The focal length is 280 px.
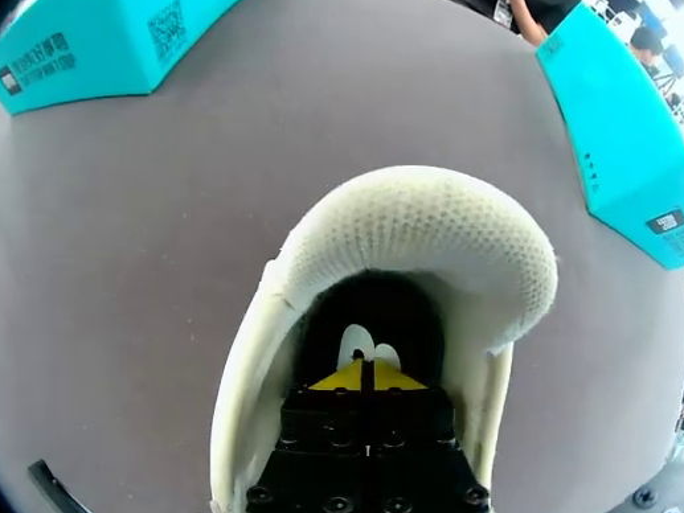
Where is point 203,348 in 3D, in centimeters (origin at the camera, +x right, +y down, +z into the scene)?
(-7.4, 4.8, 12.8)

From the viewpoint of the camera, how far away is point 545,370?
153 mm

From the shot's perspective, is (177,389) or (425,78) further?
(425,78)

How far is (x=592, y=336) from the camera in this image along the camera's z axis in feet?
0.548

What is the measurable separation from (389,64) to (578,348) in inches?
11.57

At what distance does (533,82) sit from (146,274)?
0.434 meters

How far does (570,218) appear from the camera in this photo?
0.191 m

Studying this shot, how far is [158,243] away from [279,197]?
0.255 feet

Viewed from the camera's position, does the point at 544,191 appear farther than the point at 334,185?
Yes

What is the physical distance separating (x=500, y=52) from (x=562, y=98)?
101mm

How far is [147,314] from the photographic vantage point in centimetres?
12.7

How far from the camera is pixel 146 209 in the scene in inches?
5.46

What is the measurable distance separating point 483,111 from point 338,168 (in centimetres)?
15.2

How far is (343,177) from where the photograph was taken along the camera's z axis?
16.2cm

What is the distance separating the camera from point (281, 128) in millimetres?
163

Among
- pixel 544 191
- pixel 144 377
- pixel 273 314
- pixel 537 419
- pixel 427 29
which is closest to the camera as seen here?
pixel 273 314

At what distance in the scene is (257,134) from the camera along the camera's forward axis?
0.525 ft

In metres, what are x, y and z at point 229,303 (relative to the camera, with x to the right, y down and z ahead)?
(-0.059, 0.024, 0.136)

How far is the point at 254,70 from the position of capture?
172 millimetres

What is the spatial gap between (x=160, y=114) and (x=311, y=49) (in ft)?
0.430

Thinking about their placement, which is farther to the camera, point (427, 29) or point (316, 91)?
point (427, 29)

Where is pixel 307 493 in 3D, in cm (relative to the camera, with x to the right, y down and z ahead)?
(-1.0, 5.4, 4.6)

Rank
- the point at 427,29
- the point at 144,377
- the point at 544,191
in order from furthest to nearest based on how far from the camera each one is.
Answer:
the point at 427,29 > the point at 544,191 > the point at 144,377
